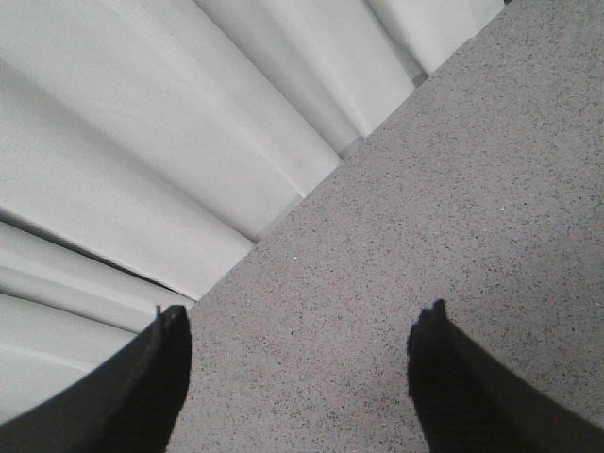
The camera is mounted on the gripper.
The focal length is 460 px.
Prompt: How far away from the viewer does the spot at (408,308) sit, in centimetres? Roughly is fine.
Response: about 46cm

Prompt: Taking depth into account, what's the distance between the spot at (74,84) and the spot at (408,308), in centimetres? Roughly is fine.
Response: about 38cm

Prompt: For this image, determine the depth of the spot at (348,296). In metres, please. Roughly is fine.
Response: about 0.50m

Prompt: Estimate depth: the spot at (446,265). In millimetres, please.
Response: about 464mm

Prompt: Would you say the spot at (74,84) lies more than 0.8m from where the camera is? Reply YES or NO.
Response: NO

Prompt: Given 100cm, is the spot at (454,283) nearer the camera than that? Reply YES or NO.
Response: YES

